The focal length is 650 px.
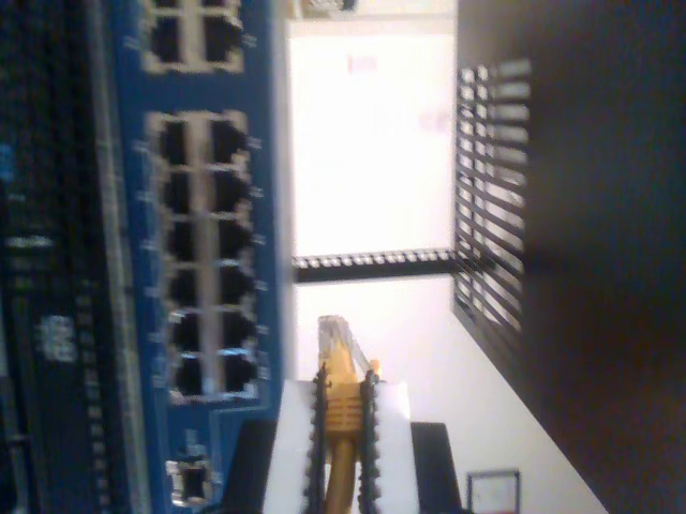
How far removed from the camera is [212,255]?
0.638 ft

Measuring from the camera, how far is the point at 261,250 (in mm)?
195

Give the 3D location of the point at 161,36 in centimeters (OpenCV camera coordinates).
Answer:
(-5.1, -5.9, 17.8)

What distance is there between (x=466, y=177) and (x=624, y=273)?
1.010 feet

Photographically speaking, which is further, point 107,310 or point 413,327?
point 413,327

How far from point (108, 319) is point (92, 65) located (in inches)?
2.75

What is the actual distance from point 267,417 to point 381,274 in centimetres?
66.8

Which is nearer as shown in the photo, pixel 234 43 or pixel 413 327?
pixel 234 43

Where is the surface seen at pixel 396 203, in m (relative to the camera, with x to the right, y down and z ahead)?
(0.174, -0.195, 2.504)

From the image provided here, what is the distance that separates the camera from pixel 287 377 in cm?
20.7

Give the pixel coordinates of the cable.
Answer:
(340, 412)

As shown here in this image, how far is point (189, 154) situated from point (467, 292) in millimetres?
464

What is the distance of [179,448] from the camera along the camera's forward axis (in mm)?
206

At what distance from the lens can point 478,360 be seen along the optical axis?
3007mm

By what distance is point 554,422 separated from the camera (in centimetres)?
40.3

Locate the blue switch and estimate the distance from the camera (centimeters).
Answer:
(204, 258), 19.4 centimeters

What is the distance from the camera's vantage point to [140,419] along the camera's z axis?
0.654 ft

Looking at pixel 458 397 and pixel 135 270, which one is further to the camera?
pixel 458 397

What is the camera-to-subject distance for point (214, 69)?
0.597 feet
